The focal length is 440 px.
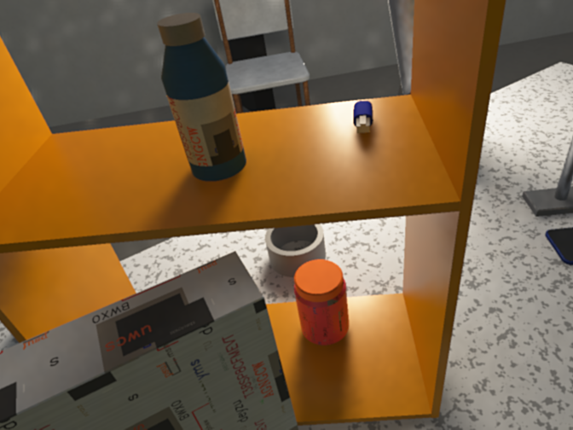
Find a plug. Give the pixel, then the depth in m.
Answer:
[362, 116], 0.391 m

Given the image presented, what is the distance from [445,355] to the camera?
16.43 inches

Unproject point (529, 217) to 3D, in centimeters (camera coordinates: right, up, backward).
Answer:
(40.5, -0.4, -72.2)

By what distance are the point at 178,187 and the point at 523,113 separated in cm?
90.1

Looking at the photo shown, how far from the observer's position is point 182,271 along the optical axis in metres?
0.74

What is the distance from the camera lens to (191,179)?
371 millimetres

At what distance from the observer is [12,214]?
367 mm

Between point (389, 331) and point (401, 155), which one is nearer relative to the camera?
point (401, 155)

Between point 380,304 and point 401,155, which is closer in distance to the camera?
point 401,155

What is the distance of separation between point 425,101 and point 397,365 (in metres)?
0.33

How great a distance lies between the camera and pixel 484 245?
68.7cm

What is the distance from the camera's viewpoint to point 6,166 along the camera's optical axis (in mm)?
408

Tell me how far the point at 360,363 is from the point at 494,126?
664 mm

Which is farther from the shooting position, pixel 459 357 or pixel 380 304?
pixel 380 304

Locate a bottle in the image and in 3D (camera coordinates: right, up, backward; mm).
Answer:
(200, 99), at (-62, 83, -320)

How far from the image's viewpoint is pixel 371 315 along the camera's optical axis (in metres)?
0.60

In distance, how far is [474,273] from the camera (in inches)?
25.46

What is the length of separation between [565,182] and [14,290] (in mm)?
763

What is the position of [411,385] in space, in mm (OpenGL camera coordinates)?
(148, -202, -519)
